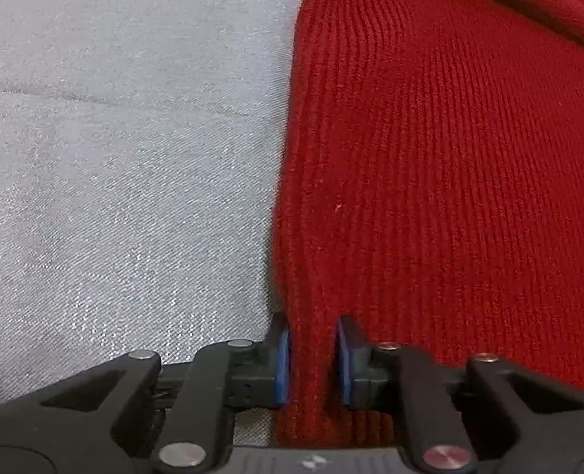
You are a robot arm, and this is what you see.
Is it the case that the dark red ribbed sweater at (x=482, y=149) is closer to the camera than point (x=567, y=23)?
yes
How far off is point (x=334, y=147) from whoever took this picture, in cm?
20.1
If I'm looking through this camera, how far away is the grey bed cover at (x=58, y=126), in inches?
7.6
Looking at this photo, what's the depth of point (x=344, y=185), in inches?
7.6
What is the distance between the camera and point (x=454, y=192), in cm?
21.1
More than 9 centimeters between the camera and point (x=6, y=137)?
yes
